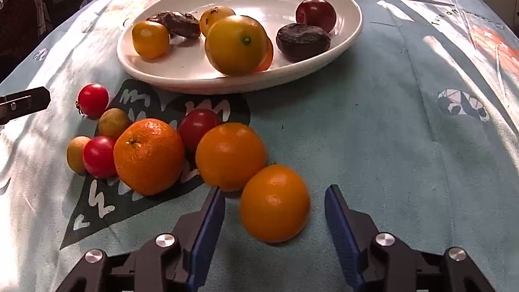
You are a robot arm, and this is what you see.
distant one of the dimpled mandarin, the blue-clothed worktop = blue-clothed worktop
depth at the large yellow fruit (inches) = 5.2
camera range to the orange (inches) = 4.3
the large yellow fruit measured width (inches) = 1.5
the large yellow fruit seen at (236, 45) ↔ the orange seen at (275, 203) distance (inches) = 3.3
